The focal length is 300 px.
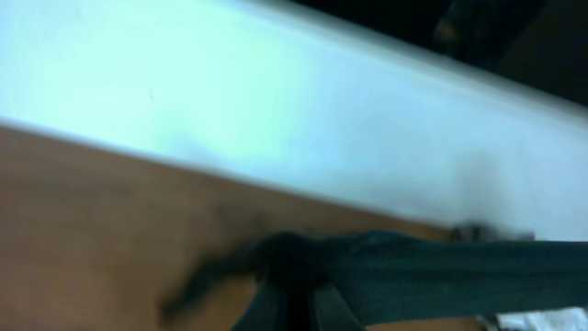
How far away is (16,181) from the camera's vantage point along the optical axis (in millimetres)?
527

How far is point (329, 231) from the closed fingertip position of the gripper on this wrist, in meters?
0.59

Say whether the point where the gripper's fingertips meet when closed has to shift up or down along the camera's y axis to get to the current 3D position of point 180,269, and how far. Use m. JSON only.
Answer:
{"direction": "down", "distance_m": 0.146}

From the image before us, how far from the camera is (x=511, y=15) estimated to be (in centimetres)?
48.8

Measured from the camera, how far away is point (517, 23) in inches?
19.48

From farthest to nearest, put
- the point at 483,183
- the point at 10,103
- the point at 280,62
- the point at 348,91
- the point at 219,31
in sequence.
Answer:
the point at 483,183, the point at 10,103, the point at 348,91, the point at 280,62, the point at 219,31

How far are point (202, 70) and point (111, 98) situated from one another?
0.650 ft

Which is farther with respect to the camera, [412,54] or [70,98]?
[70,98]

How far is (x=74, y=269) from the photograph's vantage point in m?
0.46

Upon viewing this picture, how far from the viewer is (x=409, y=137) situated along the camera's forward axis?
60.9 cm

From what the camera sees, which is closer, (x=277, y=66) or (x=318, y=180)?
(x=277, y=66)

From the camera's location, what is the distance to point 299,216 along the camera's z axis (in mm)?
674

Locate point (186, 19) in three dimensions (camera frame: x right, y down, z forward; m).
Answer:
(-0.171, -0.229, 0.464)

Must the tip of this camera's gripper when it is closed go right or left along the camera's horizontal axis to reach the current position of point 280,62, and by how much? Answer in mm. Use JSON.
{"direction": "left", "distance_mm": 25}

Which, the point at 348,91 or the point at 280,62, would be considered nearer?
the point at 280,62

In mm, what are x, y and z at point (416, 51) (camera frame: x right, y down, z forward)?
(211, -199, 520)

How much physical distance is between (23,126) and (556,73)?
1054mm

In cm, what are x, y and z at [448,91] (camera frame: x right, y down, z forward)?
(27.5, -13.4, 53.5)

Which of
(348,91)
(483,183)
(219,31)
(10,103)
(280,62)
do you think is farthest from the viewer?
(483,183)

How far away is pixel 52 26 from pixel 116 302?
17.61 inches

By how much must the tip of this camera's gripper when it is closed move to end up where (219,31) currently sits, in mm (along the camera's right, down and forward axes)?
(-122, -248, 380)

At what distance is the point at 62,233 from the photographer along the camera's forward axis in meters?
0.49

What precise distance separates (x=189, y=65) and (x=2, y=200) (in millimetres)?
388

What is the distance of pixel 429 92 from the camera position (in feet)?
1.76

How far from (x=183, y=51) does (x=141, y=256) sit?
35.6 cm

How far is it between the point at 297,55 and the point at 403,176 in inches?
14.77

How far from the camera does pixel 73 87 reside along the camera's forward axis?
55.2cm
